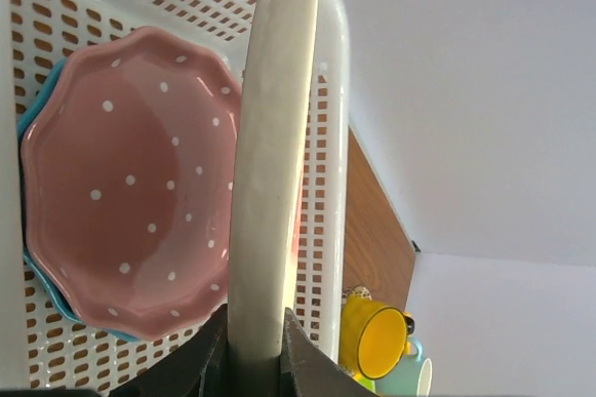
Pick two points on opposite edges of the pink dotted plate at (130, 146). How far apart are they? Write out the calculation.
True size ~ 17.3 cm
Edges: (115, 329), (138, 29)
Apparent size = sqrt((138 - 115)**2 + (329 - 29)**2) = 301 px
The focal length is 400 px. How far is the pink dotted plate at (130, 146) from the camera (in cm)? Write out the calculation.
Depth = focal length * true size / apparent size = 400 * 17.3 / 301 = 23.0 cm
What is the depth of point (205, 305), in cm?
29.8
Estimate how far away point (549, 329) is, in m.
0.799
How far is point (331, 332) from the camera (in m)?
0.348
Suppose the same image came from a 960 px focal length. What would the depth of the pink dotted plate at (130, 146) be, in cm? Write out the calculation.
Depth = focal length * true size / apparent size = 960 * 17.3 / 301 = 55.2 cm
